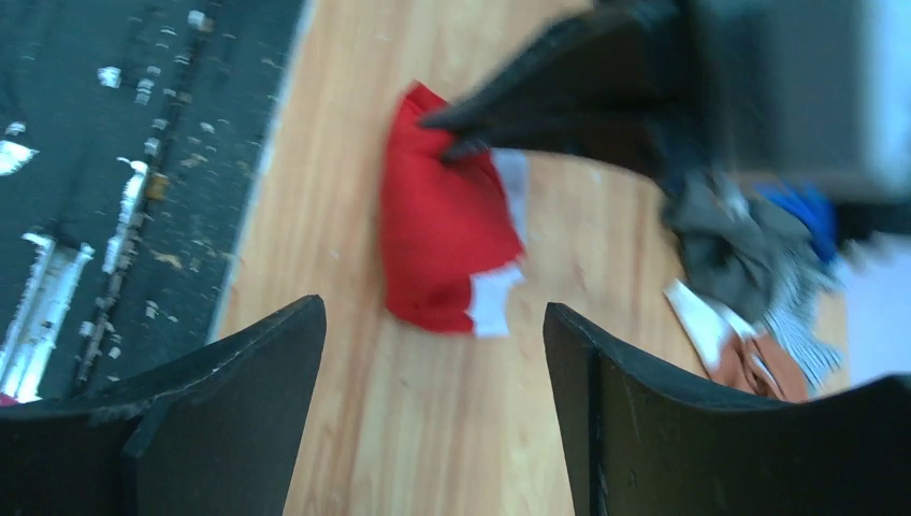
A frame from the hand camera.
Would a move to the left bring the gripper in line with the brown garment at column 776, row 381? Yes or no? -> No
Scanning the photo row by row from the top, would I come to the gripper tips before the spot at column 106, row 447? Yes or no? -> Yes
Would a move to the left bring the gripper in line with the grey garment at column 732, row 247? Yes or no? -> No
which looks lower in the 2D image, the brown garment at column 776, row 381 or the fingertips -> The brown garment at column 776, row 381
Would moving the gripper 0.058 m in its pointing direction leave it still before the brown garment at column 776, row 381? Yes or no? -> Yes
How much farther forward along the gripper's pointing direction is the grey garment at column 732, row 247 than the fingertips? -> About 14.5 cm
